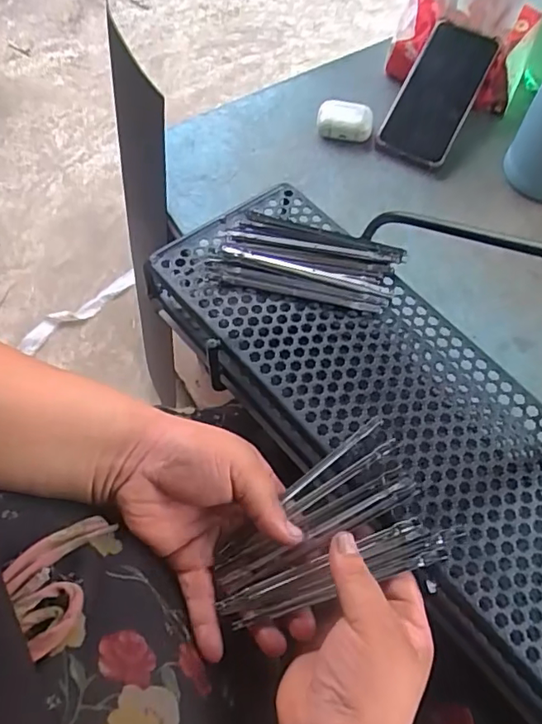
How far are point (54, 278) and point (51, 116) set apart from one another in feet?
1.335

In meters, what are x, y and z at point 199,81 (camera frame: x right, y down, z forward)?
(-0.164, -0.649, 1.312)

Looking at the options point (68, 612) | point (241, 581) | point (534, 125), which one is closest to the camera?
point (68, 612)

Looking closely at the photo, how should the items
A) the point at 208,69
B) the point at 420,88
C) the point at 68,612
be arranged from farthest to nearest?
the point at 208,69 → the point at 420,88 → the point at 68,612

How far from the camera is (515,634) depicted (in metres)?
0.299

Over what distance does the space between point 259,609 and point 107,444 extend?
13.4 centimetres

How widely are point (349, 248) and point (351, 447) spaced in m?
0.163

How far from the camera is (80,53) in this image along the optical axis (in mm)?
1276

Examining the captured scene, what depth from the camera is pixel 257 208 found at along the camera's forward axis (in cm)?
45.9

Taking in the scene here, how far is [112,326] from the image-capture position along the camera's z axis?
103.3cm

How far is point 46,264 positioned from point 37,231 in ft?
0.274

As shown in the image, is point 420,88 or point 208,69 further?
point 208,69

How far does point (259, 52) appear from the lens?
1369mm

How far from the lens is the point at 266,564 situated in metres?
0.331

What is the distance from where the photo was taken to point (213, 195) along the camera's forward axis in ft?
1.870

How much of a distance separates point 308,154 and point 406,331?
0.930ft

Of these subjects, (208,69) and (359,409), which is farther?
(208,69)

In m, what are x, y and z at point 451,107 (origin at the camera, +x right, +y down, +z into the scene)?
(0.194, -0.272, 0.592)

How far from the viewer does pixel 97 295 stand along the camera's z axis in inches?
41.44

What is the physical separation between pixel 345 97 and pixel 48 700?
0.610 meters

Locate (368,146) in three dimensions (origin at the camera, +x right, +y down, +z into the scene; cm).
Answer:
(10.7, -23.4, 60.2)

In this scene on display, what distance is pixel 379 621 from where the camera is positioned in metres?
0.273
